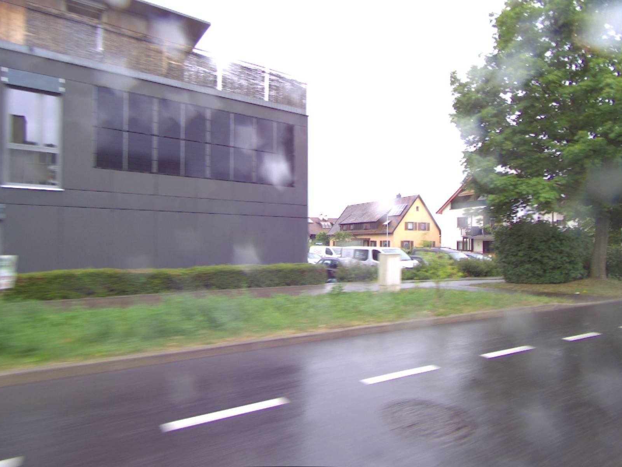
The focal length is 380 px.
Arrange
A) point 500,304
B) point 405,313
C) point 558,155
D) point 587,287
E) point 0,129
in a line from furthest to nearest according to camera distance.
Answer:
point 587,287, point 558,155, point 0,129, point 500,304, point 405,313

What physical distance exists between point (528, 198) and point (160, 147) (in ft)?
36.5

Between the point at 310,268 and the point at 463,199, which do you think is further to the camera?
the point at 463,199

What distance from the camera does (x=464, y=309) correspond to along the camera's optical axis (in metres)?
7.41

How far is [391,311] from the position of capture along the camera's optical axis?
693 centimetres

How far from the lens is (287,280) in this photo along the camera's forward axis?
13.3m

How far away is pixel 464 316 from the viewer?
726 cm

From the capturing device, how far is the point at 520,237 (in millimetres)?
13554

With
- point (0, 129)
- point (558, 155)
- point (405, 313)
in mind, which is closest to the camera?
point (405, 313)

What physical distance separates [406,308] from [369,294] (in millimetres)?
2613

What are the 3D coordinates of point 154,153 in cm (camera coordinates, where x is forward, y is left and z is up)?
(1184, 494, 242)

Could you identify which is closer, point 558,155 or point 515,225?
point 558,155

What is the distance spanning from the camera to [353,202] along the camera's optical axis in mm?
69352

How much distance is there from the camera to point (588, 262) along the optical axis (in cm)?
1352

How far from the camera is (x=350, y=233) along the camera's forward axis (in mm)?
63437

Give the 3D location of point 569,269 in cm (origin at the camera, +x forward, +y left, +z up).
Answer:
(1320, -859, -114)

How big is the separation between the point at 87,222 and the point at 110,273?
6.33ft

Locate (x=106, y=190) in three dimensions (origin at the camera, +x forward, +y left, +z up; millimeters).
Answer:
(11086, 6081, 1242)

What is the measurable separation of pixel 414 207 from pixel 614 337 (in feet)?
137

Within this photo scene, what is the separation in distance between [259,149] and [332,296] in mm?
6952

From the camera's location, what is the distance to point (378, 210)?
195 feet

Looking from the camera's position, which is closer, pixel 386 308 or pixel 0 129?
pixel 386 308

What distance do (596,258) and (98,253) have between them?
1601cm
